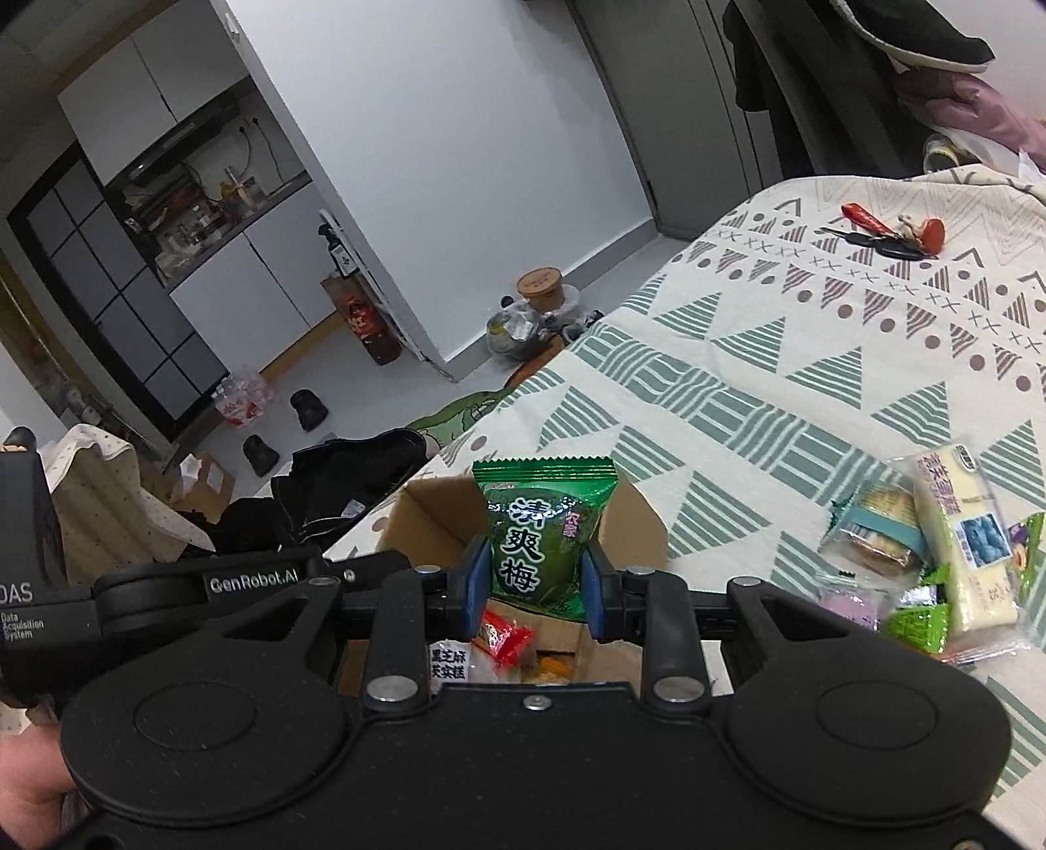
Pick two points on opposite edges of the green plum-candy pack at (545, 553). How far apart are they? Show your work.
Real span ≈ 4.6 cm
Endpoints: (544, 457), (546, 614)
Apparent span = √((546 − 544)² + (614 − 457)²) = 157 px
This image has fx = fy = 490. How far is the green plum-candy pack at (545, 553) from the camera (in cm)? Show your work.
Distance from the camera = focal length × real span / apparent span = 490 × 4.6 / 157 = 14.4 cm
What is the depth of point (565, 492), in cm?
13.6
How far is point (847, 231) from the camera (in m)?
0.45
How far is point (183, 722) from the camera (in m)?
0.04
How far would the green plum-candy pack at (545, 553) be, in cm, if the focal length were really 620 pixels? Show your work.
Distance from the camera = focal length × real span / apparent span = 620 × 4.6 / 157 = 18.2 cm
